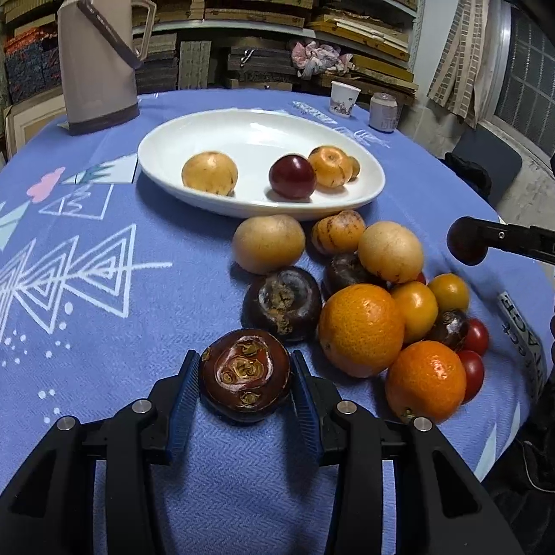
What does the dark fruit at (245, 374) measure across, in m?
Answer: 0.040 m
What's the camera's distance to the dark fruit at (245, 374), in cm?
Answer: 10.5 cm
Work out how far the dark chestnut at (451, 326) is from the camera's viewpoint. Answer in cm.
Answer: 11.8 cm
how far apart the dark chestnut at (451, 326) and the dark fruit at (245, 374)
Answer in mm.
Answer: 123 mm
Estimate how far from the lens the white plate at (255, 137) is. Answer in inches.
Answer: 12.2 in
